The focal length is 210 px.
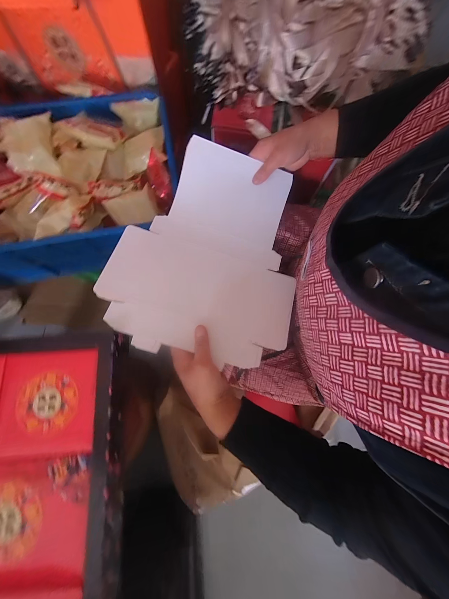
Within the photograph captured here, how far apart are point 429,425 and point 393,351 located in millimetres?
43

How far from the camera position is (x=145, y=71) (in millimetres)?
478

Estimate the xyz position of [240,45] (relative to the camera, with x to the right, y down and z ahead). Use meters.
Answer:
(0.029, -0.457, 0.375)

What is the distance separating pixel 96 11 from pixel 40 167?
0.993 feet

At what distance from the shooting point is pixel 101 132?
43.6 centimetres

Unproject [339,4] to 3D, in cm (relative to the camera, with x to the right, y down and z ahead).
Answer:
(19.3, -49.6, 35.0)

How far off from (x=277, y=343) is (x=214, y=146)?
347 mm

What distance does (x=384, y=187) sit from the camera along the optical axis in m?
0.169

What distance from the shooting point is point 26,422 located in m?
0.269

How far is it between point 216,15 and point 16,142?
44.8 cm

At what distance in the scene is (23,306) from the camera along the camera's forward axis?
759 mm

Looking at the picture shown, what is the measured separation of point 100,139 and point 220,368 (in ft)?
1.731

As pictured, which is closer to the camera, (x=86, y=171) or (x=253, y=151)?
(x=253, y=151)

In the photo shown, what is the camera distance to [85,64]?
1.521 feet

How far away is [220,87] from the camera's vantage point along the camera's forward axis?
40.4cm

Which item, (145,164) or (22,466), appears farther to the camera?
(145,164)

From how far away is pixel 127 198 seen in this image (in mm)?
431

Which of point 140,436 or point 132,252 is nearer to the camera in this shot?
point 132,252

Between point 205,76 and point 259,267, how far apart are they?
1.281ft

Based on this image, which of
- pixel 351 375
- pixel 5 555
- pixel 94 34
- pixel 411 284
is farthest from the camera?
pixel 94 34

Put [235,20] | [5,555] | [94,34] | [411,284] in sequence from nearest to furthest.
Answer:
[411,284], [5,555], [235,20], [94,34]

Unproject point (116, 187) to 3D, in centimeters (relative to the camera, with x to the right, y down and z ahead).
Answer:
(-22.7, -23.7, 43.9)

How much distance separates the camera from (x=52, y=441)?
26.6 cm
